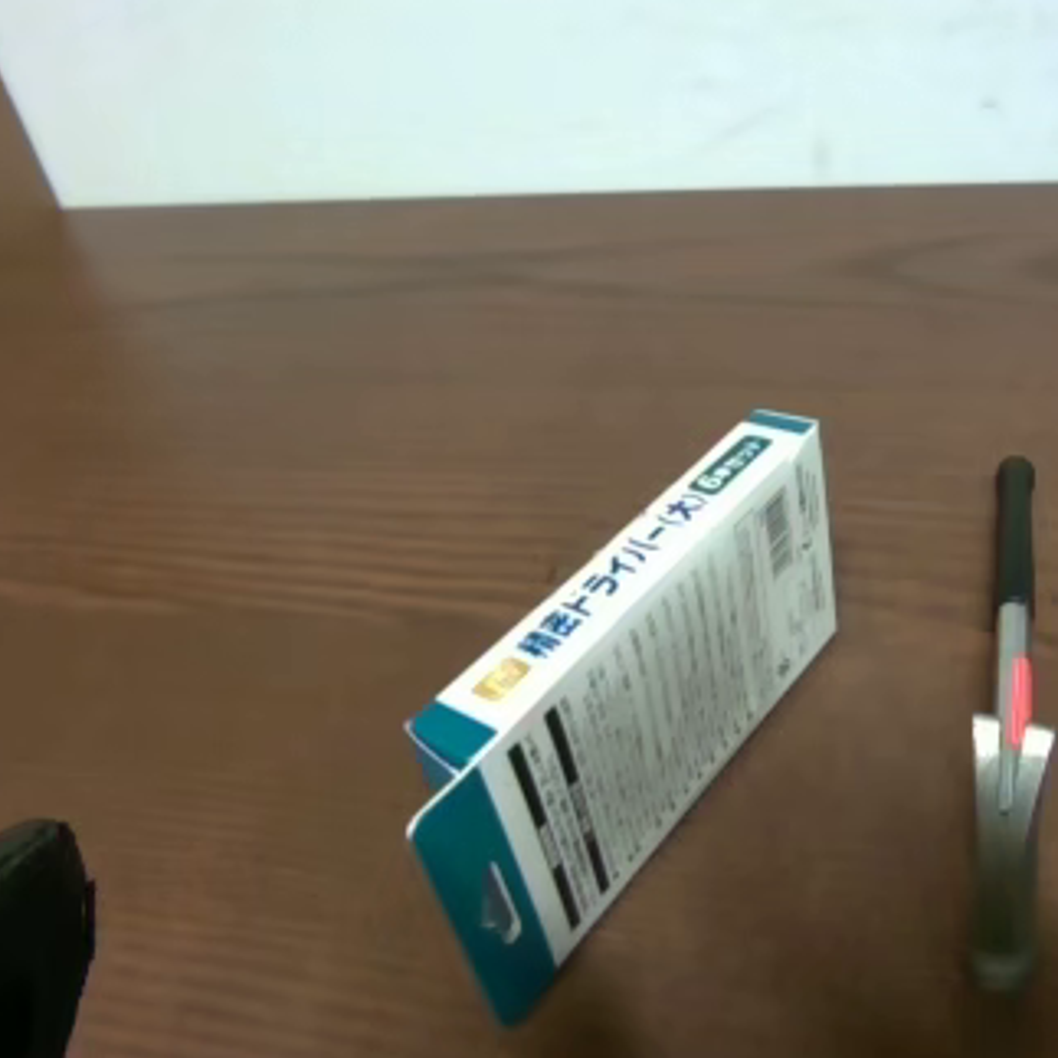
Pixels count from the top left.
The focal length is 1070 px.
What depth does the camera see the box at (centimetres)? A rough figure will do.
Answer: Roughly 25 cm
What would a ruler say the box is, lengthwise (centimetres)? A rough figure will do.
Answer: Roughly 15 cm
